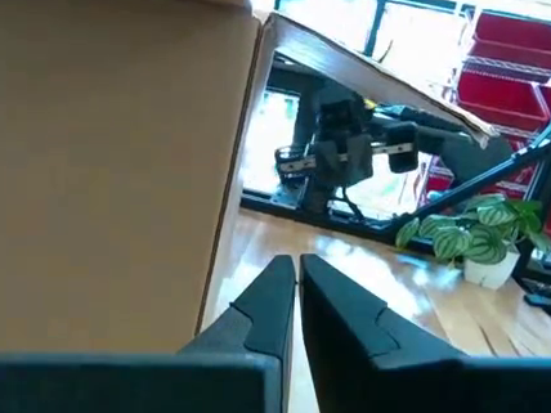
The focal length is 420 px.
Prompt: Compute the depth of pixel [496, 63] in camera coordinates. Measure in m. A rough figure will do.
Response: 1.21

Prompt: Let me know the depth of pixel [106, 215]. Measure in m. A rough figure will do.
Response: 0.20

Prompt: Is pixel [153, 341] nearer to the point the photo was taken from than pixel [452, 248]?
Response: Yes

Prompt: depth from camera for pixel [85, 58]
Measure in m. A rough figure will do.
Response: 0.18

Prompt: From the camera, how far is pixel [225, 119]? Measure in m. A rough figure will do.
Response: 0.18

